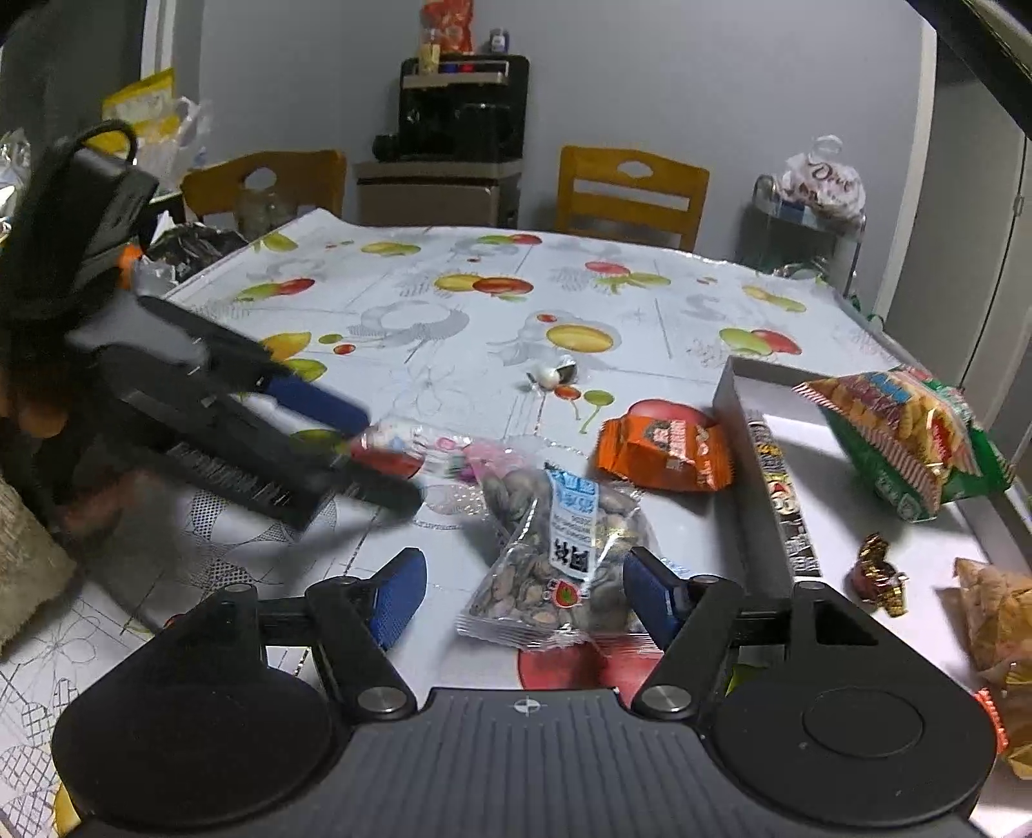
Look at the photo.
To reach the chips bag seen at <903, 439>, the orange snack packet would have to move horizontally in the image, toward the right.
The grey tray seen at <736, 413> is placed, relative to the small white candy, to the right in this shot.
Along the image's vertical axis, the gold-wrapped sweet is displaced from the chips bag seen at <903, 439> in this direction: down.
